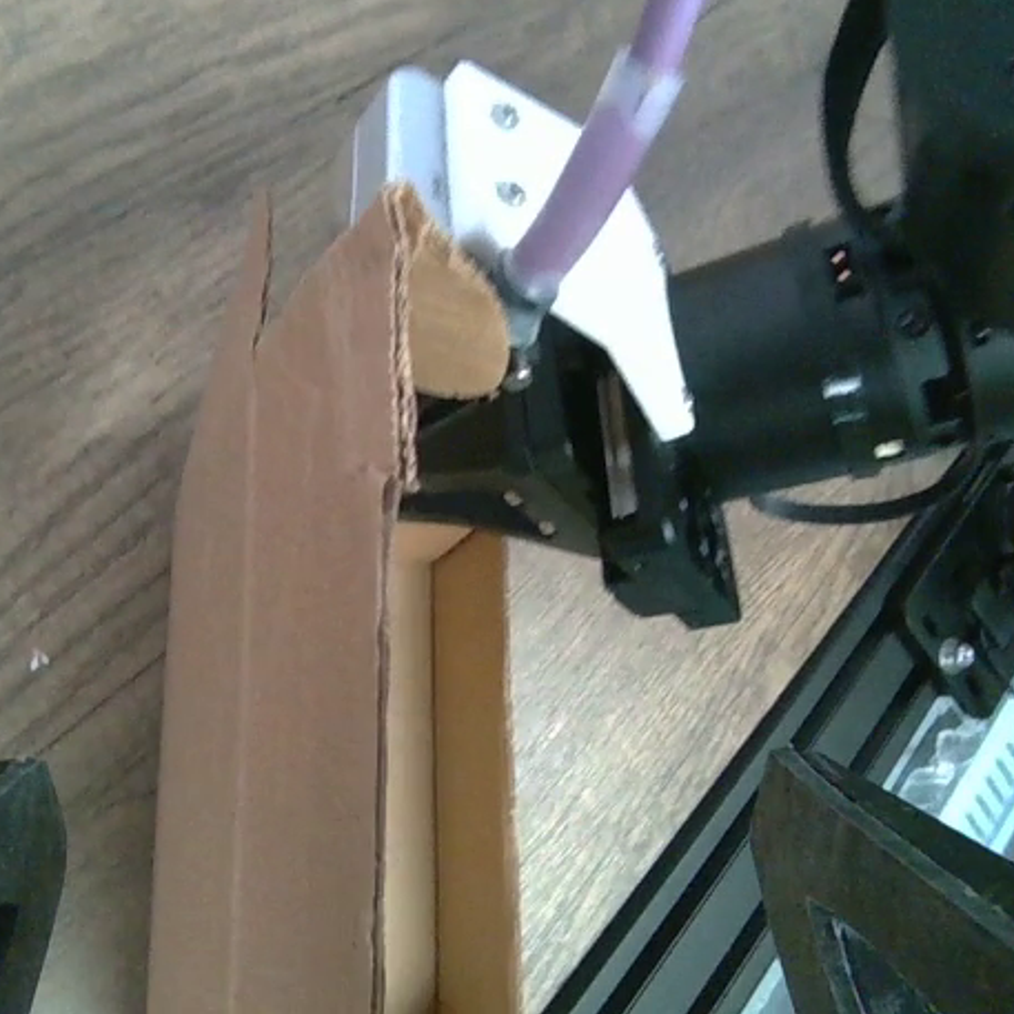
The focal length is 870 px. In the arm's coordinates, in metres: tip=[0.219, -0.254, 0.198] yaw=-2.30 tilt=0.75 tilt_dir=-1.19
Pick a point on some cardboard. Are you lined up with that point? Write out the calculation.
Cardboard: at (313, 755)
Where the gripper would land if lowered straight down: (344, 787)
Error right in the image ≈ -0.003 m
Error up in the image ≈ 0.004 m
Image right, in the arm's axes = (cos(yaw), sin(yaw)) = (cos(-2.30), sin(-2.30)) = (-0.666, -0.746)
Image up, in the arm's axes = (-sin(yaw), cos(yaw)) = (0.746, -0.666)
Move = error right × image right + error up × image up = -0.003 × (-0.666, -0.746) + 0.004 × (0.746, -0.666) = (0.005, 0.000) m
Target = tip + move = (0.219, -0.254) + (0.005, 0.000) = (0.224, -0.254) m
Distance to move = √(0.005² + 0.000²) = 0.005 m
Lined up (within 0.02 m)? 0.005 < 0.02, so yes
